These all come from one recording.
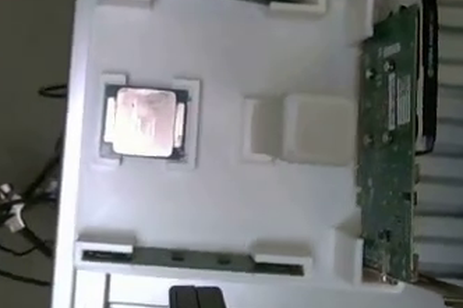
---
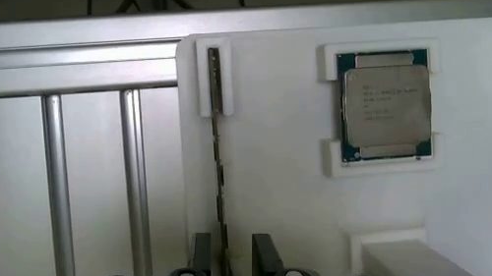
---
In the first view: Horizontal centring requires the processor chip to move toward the right.
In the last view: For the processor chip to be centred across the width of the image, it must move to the left.
